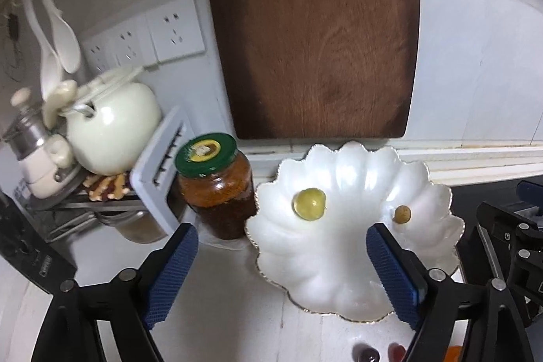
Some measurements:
Comparing the yellow-green round fruit at (x=309, y=202) and the jar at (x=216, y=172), the physically smaller object is the yellow-green round fruit.
From the yellow-green round fruit at (x=309, y=202), the spot where the white scalloped bowl at (x=324, y=270) is lies, in the camera's frame, 2 centimeters to the right, 8 centimeters down and 4 centimeters back.
the on-screen vertical direction for getting the white scalloped bowl at (x=324, y=270) to the jar is up
